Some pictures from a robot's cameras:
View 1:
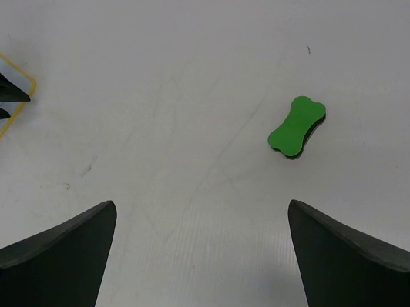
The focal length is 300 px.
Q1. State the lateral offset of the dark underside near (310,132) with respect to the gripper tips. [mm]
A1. right by 126

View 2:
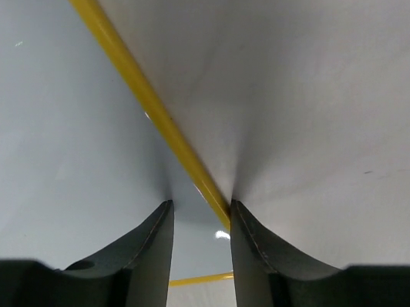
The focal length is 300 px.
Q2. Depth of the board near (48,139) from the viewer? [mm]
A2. 149

